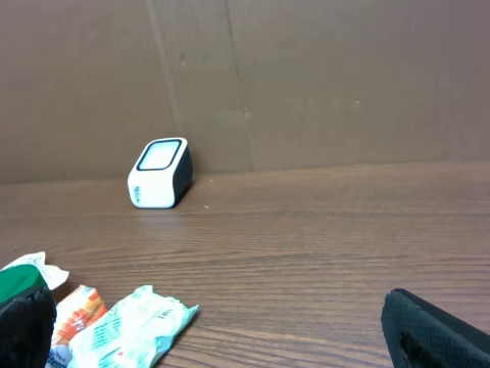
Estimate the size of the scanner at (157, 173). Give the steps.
True size ~ 11.6 cm
Endpoints: (130, 173), (193, 173)
Apparent size = 193 - 130 = 63 px
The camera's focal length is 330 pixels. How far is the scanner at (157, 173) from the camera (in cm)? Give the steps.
Distance from the camera = focal length * true size / apparent size = 330 * 11.6 / 63 = 60.8 cm
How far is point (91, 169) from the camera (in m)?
0.804
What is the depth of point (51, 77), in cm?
72.2
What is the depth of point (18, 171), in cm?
90.2
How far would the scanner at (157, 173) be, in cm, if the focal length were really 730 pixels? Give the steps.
Distance from the camera = focal length * true size / apparent size = 730 * 11.6 / 63 = 134.4 cm
